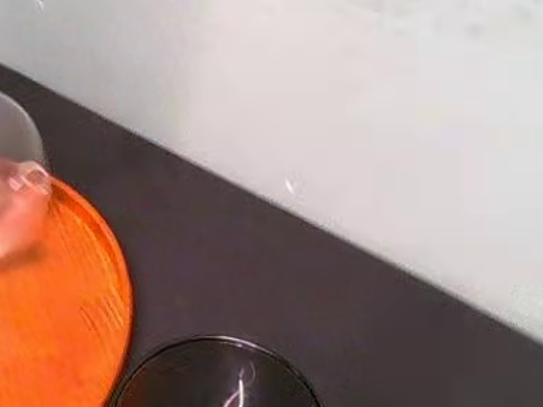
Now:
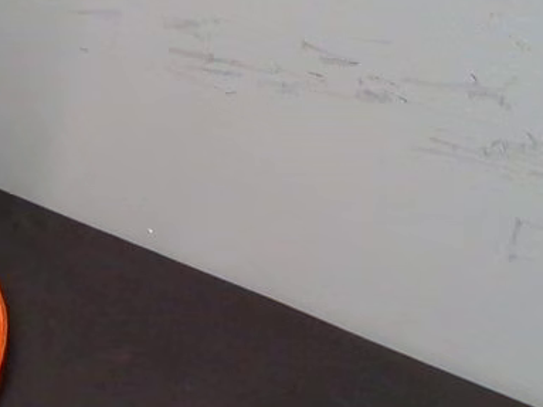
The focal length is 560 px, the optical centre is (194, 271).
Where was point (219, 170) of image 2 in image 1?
[376, 128]
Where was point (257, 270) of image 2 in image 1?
[411, 244]
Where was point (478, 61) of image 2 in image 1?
out of view
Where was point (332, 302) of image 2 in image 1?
[501, 292]
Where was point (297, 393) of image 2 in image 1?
out of view
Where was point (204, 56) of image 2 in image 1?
out of view
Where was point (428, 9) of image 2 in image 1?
out of view
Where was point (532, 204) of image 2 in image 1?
out of view
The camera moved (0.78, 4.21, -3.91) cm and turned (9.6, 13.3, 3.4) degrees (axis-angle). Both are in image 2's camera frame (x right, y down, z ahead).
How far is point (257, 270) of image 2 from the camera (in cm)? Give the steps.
In image 1: (411, 244)
Lens distortion: small
Without the rotation = (411, 244) rotated by (-9.6, -13.3, -3.4) degrees = (273, 329)
Shift in y = 329 − 270 = 59 px
Pixels from centre = 329 − 271 = 58 px
Depth = (focal length × move down − pixels from centre × move ahead) ÷ shift = (560 × 4.21 − 58 × (-3.91)) ÷ 59 = (2357.6 − (-226.78)) ÷ 59 = 2584.38 ÷ 59 = 43.8 cm
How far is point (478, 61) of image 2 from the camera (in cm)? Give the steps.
In image 1: out of view, so can't triangulate
Estimated depth ≈ 32.6 cm
